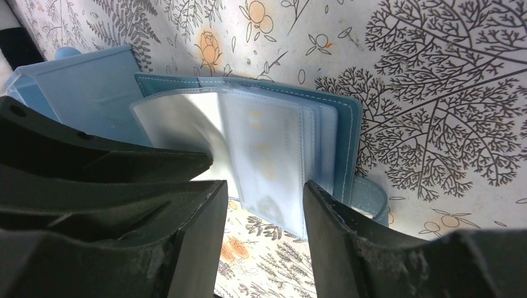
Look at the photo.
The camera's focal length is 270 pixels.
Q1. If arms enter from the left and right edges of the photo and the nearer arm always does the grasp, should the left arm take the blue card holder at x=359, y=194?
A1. no

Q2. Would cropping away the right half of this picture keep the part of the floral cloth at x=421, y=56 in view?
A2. no

